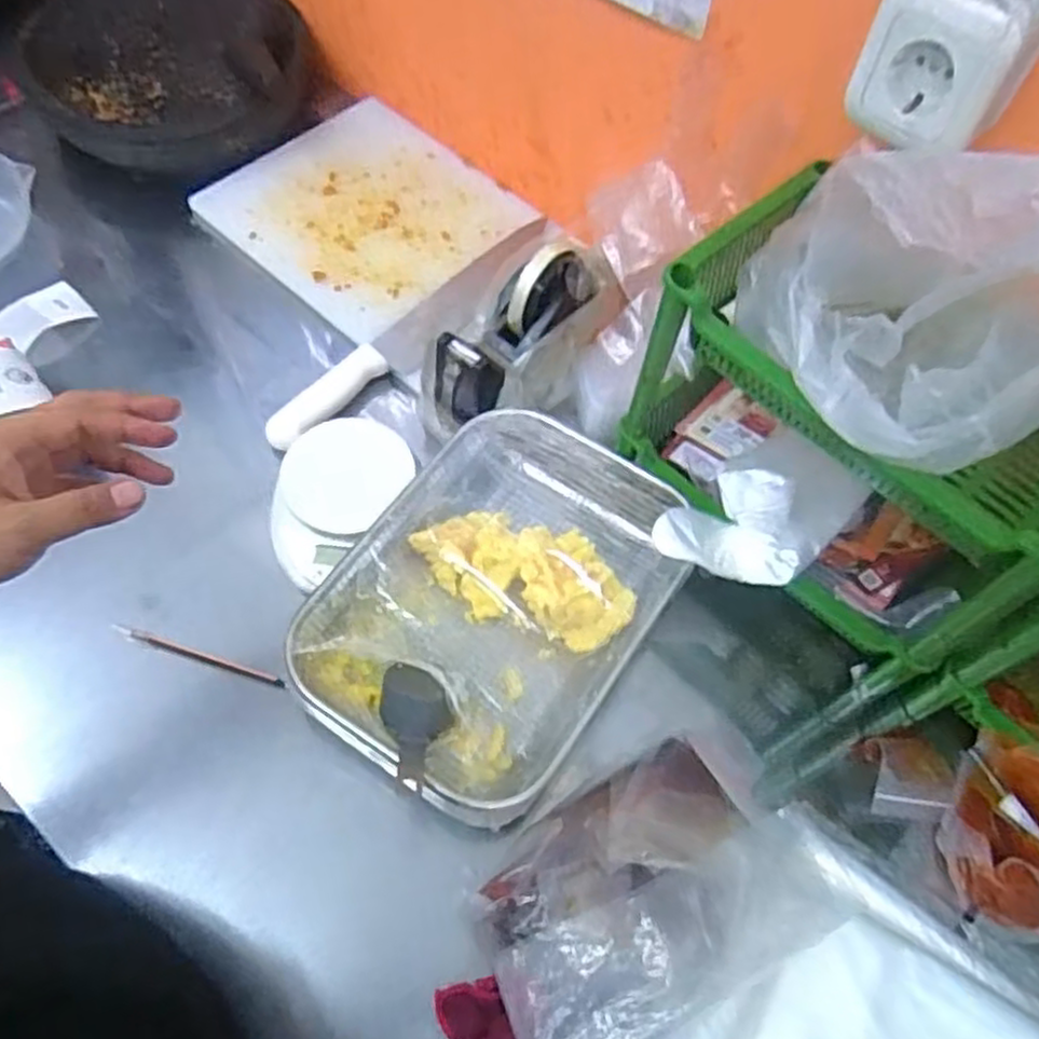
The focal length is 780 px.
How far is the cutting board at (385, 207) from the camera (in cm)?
79.9
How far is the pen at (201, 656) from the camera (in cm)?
59.6
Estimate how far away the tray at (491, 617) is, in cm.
58.5
